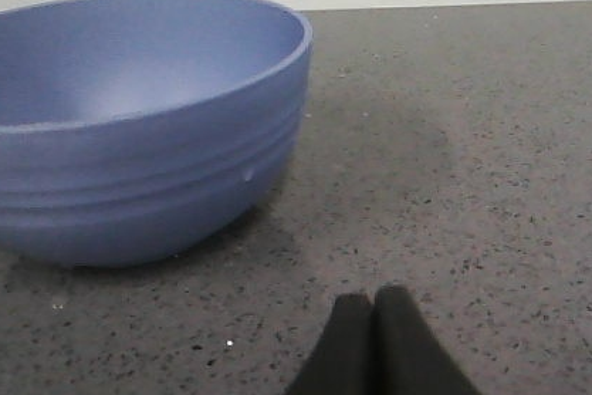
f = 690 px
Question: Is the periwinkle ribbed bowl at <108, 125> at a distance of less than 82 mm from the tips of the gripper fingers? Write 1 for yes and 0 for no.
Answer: 0

